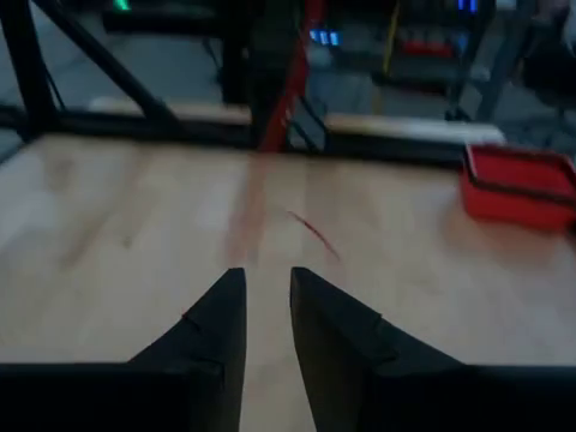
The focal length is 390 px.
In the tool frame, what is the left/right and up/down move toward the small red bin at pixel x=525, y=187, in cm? right 29.4, down 5.6
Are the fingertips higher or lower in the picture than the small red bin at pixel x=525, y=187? lower
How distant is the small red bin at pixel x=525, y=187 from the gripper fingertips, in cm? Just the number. 41.7
